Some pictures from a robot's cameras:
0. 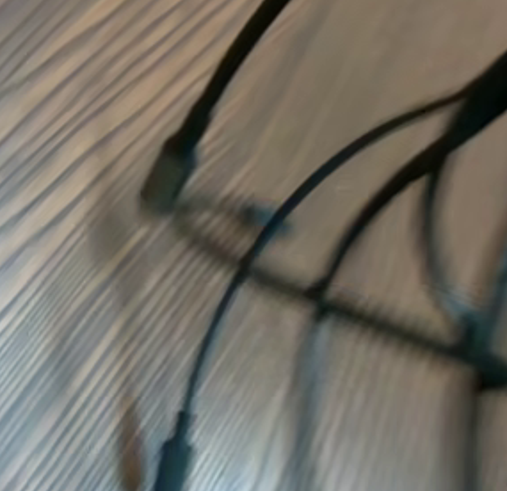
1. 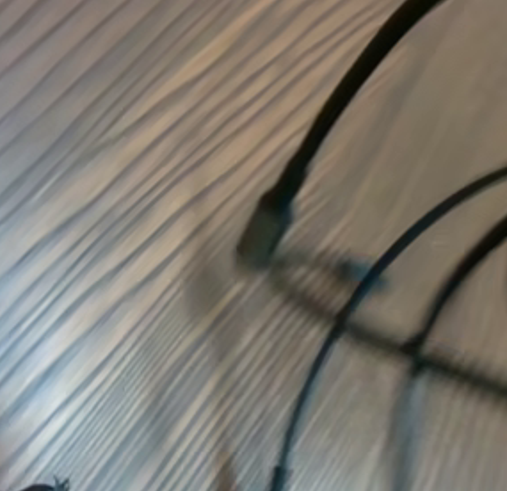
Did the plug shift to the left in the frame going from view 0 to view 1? no
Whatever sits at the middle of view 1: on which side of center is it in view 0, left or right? left
